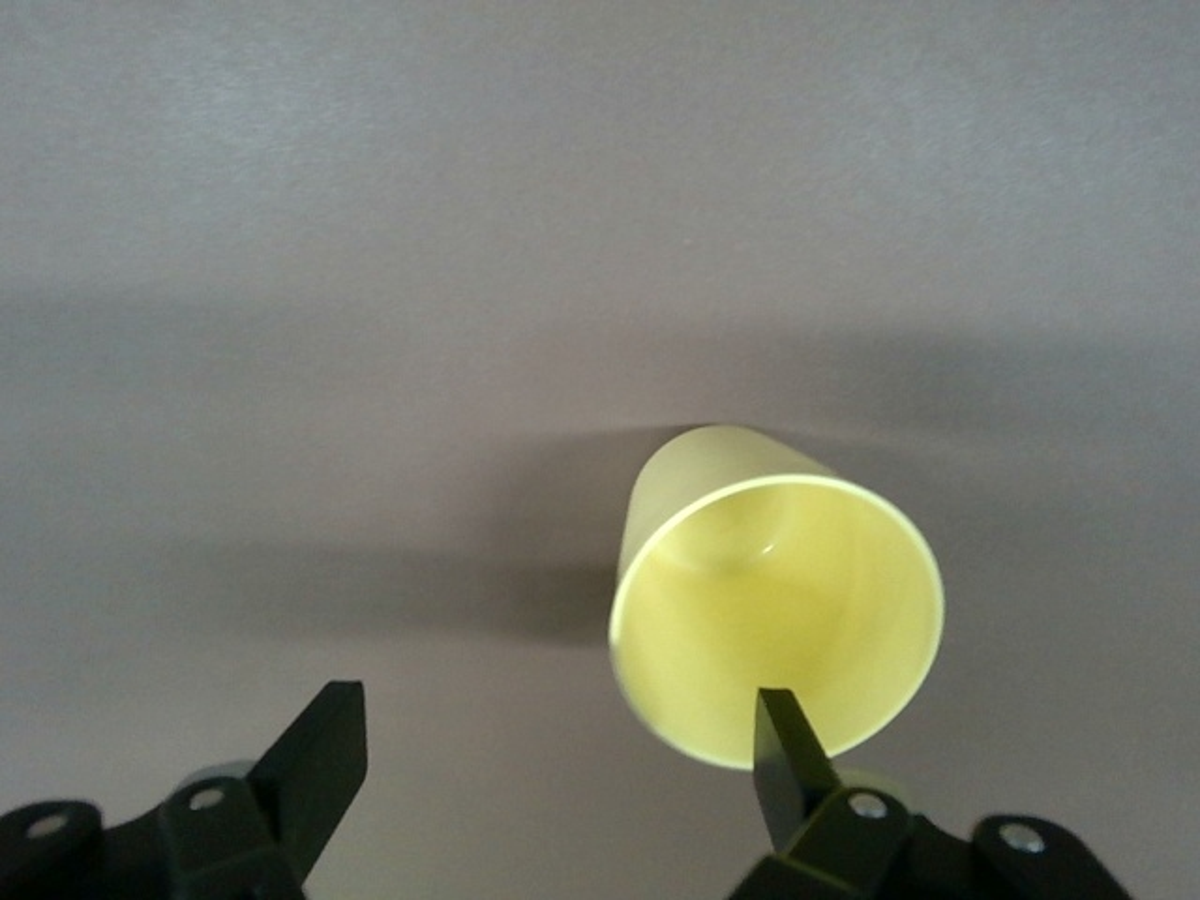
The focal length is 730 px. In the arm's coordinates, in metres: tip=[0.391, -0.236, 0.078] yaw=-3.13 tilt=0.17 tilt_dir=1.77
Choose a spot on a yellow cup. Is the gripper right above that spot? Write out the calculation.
Yellow cup: pixel (769, 572)
Spot straight below the gripper: (566, 578)
Offset right in the picture ~ 0.065 m
Offset up in the picture ~ 0.004 m
Picture right, in the arm's axes = (cos(yaw), sin(yaw)) = (cos(-3.13), sin(-3.13)) = (-1.000, -0.012)
Picture up, in the arm's axes = (-sin(yaw), cos(yaw)) = (0.012, -1.000)
Move = offset right * picture right + offset up * picture up = 0.065 * (-1.000, -0.012) + 0.004 * (0.012, -1.000) = (-0.065, -0.005) m
New position = tip + move = (0.391, -0.236) + (-0.065, -0.005) = (0.326, -0.241) m
Distance to move = sqrt((-0.065)**2 + (-0.005)**2) = 0.065 m
Lined up (within 0.02 m)? 0.065 >= 0.02, so no
